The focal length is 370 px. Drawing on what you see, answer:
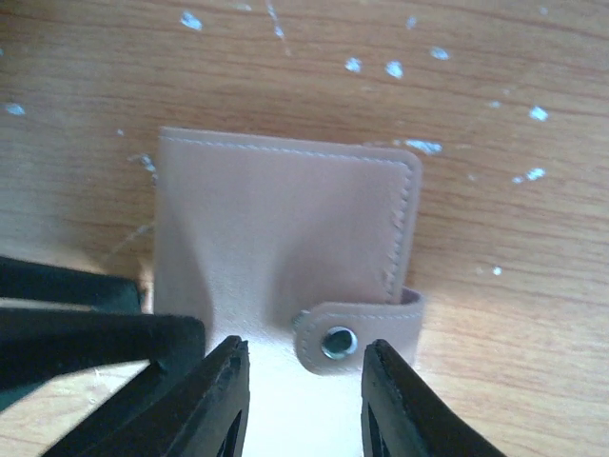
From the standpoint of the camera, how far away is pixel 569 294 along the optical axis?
12.1 centimetres

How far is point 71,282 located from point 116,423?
50mm

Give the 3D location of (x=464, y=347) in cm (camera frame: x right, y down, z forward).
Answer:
(5.5, 4.2, 12.8)

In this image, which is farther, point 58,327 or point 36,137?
point 36,137

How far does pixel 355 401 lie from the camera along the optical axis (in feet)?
0.393

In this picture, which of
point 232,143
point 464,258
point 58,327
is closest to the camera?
point 58,327

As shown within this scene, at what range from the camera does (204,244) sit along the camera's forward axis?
0.106m

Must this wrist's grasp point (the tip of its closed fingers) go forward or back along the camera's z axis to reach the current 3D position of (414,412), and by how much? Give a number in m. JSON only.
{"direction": "back", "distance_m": 0.038}

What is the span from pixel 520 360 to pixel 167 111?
14.5cm

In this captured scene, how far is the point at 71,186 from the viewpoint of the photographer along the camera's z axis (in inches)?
5.08

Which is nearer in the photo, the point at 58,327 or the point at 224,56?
the point at 58,327

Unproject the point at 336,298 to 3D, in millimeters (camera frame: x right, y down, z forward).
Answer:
(9, 21, 107)

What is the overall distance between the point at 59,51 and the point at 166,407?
121mm

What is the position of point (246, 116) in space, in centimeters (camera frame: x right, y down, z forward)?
(-1.8, -3.5, 11.9)

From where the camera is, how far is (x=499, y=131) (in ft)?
0.370

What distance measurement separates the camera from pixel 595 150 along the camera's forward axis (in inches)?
4.38

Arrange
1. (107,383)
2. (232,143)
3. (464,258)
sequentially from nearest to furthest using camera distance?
(232,143) → (464,258) → (107,383)

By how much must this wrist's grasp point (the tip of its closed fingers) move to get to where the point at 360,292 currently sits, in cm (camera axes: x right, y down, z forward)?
(1.4, -1.4, 1.0)

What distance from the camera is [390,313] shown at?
0.345 feet

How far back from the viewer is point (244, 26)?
114mm

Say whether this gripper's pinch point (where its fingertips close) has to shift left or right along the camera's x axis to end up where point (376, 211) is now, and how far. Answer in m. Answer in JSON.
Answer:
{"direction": "right", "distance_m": 0.018}

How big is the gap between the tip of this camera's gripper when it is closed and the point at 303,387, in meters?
0.028

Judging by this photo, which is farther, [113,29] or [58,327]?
[113,29]

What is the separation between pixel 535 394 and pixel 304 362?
0.088 m

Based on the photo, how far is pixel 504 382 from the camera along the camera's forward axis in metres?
0.129

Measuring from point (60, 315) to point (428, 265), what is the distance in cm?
10.3

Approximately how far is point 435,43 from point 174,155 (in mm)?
83
